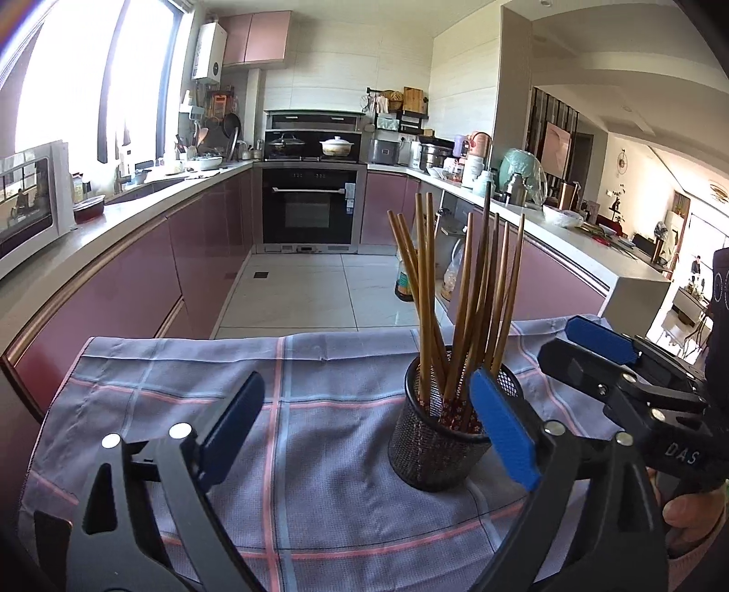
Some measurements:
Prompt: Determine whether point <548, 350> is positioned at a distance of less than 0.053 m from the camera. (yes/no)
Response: No.

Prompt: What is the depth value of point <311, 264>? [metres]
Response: Approximately 2.19 m.

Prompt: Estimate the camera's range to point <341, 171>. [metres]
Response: Approximately 2.03 m.

